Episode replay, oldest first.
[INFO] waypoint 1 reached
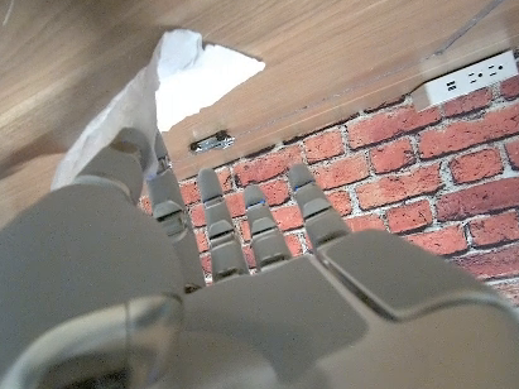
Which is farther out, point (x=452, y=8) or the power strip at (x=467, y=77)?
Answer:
The power strip at (x=467, y=77)
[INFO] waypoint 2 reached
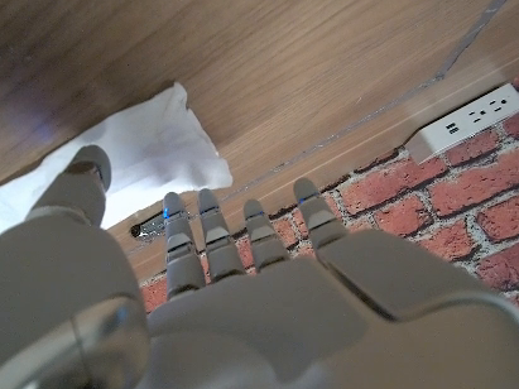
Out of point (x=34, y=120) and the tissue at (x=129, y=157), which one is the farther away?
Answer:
The tissue at (x=129, y=157)
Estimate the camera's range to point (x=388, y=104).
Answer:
About 35.8 cm
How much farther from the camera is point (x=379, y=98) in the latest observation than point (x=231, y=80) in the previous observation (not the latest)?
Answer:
6.7 cm
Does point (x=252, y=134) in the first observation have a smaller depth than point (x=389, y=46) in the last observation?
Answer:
No
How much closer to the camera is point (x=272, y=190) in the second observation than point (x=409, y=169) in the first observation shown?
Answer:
31.2 cm
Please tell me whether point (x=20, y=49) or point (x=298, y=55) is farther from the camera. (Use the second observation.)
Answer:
Point (x=298, y=55)
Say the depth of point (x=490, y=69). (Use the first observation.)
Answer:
About 64.9 cm
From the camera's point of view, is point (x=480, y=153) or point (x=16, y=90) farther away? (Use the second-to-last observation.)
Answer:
Point (x=480, y=153)
